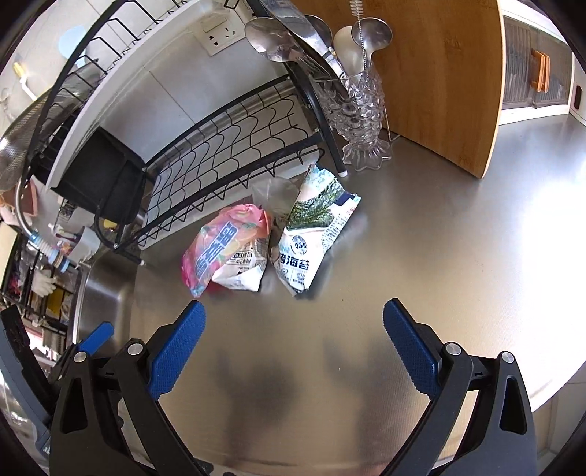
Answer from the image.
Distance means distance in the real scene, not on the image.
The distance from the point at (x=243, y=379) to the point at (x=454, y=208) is 0.28m.
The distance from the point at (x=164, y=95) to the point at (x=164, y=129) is 0.08m.
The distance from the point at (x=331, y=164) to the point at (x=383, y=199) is 0.09m.
